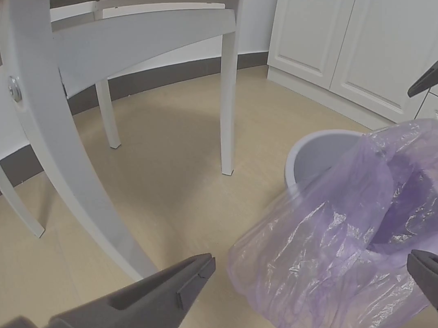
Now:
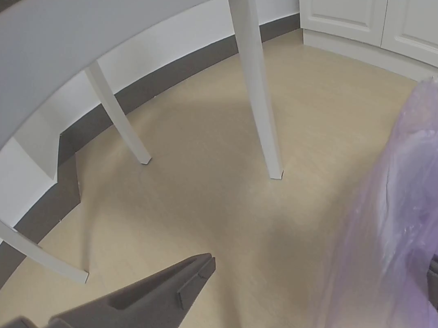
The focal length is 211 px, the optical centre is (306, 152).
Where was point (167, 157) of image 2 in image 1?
[135, 146]
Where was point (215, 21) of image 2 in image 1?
[197, 43]
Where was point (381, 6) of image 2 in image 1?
[334, 57]
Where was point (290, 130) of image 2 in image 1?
[243, 142]
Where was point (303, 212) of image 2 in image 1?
[245, 201]
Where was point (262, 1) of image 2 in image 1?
[243, 37]
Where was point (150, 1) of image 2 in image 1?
[196, 31]
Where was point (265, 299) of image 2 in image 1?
hidden
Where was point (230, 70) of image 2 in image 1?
[200, 87]
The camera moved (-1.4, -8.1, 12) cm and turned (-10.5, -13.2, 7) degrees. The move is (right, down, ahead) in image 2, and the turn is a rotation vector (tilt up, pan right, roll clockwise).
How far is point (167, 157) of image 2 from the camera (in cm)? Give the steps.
Match in image 1: (135, 146)
Lens distortion: too large to triangulate
Depth ≈ 49.3 cm
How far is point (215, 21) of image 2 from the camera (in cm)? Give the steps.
Match in image 1: (197, 43)
Lens distortion: too large to triangulate
Depth ≈ 76.5 cm
